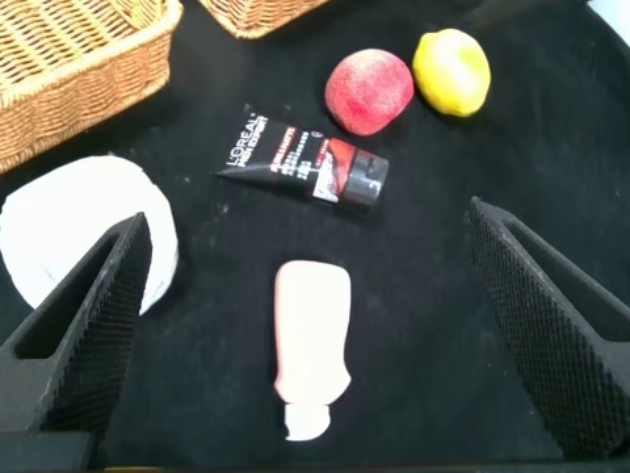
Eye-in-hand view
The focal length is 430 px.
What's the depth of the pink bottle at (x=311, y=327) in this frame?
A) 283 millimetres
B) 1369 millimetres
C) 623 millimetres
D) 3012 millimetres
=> A)
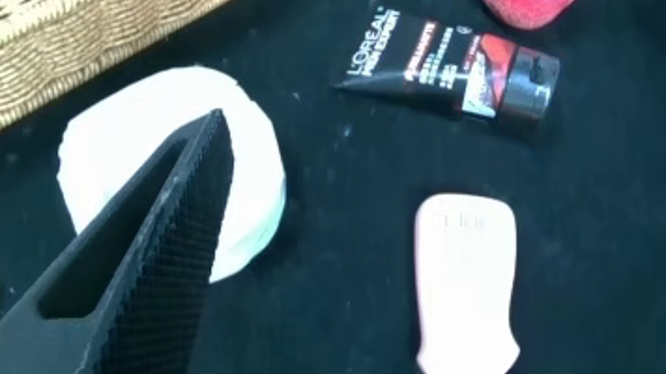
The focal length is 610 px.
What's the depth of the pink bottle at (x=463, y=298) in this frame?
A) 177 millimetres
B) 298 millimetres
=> B)
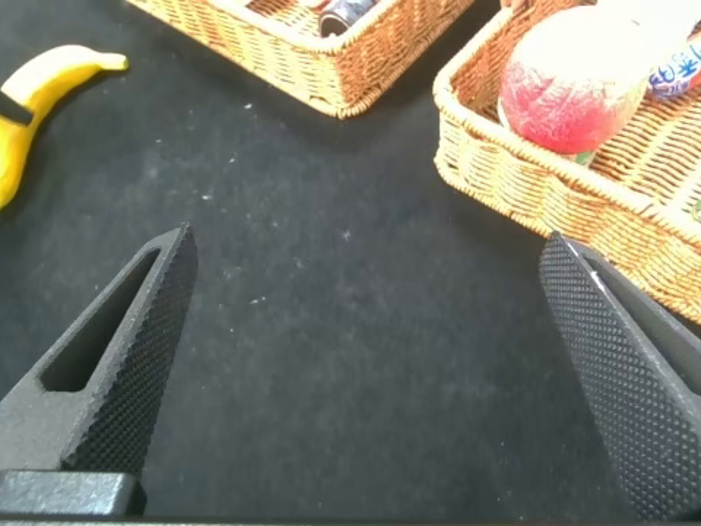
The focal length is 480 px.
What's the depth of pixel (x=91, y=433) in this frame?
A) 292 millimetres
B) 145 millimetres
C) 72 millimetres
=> C)
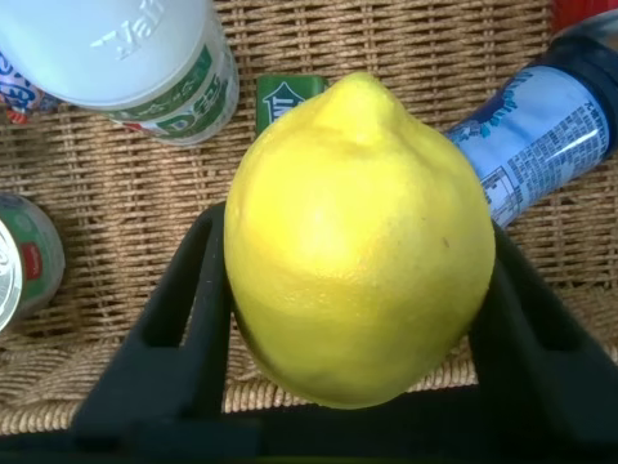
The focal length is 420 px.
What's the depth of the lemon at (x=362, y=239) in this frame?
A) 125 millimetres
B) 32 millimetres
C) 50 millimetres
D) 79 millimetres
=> D)
